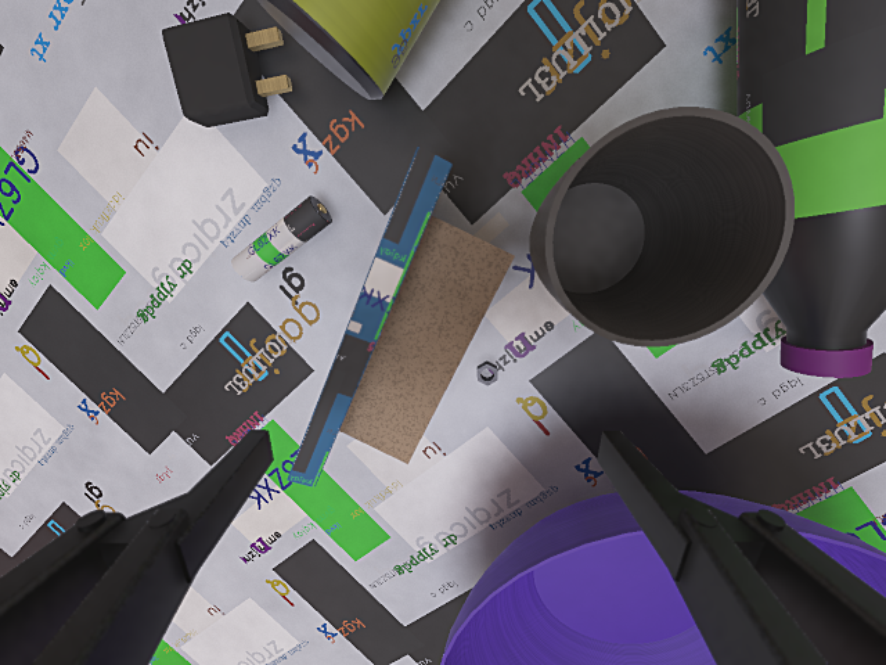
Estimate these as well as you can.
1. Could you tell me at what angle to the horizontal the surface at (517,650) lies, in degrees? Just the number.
47
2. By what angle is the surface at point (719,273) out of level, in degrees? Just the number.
89
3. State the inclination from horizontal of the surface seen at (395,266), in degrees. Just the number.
15
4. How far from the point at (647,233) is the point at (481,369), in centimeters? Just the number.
12.0
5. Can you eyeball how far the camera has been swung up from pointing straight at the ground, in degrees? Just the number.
16
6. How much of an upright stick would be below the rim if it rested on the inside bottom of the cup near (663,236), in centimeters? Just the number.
8.5
